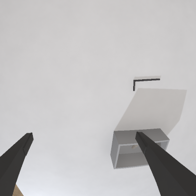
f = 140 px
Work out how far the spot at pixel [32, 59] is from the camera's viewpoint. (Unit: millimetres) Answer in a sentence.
Relative to the camera, the spot at pixel [32, 59] sits at a depth of 210 mm.
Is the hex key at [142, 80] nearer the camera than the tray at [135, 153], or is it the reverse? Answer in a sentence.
Of the hex key at [142, 80] and the tray at [135, 153], the one in front from the camera's view is the hex key.
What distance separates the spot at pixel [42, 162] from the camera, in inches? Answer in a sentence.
The spot at pixel [42, 162] lies at roughly 11.2 in from the camera.
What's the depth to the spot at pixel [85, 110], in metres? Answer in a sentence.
In camera coordinates, the spot at pixel [85, 110] has a depth of 0.251 m.
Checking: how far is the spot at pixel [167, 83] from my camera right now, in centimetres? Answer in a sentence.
The estimated depth of the spot at pixel [167, 83] from the camera is 25.1 cm.
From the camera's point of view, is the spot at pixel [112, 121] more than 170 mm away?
yes
